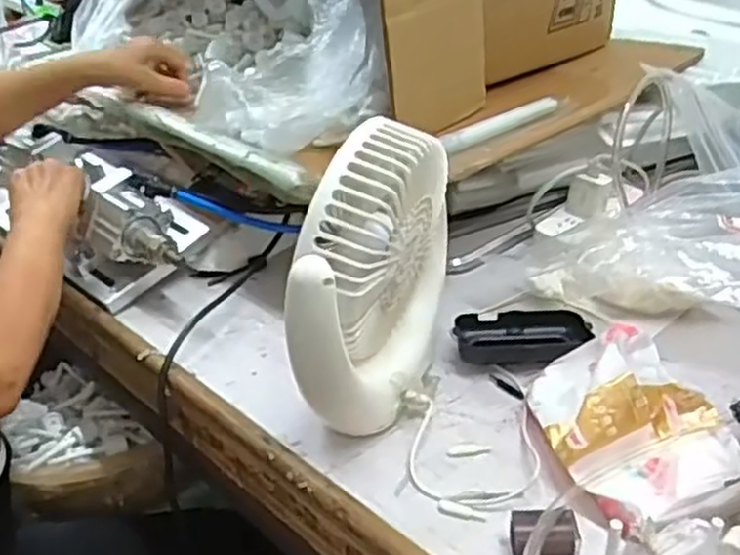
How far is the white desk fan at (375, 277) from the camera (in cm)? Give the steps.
Edges: (396, 121), (338, 431)
Actual size ~ 22.7 cm
Size in the image = sqrt((396 - 338)**2 + (431 - 121)**2) = 315 px
Focal length ~ 760 px
Depth = focal length * actual size / size in the image = 760 * 22.7 / 315 = 54.8 cm
